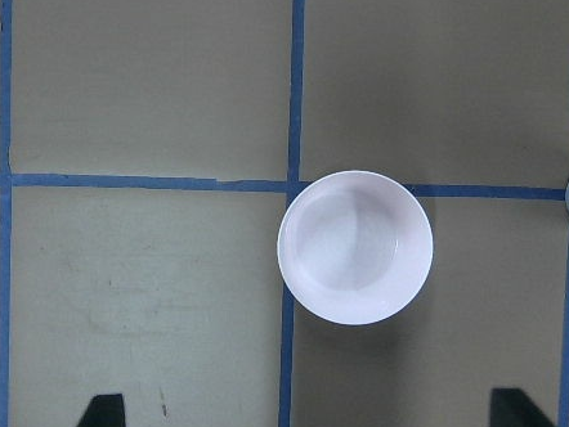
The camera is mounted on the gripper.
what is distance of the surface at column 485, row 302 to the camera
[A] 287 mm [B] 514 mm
B
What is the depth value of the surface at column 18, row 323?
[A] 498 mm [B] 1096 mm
A
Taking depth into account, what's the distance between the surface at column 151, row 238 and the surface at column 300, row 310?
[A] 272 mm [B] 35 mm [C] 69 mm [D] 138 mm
D
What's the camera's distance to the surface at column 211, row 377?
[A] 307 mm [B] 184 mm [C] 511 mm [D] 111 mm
C
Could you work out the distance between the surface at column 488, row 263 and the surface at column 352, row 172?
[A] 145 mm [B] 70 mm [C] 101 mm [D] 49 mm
A
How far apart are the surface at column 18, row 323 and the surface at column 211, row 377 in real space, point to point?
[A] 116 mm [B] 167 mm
B
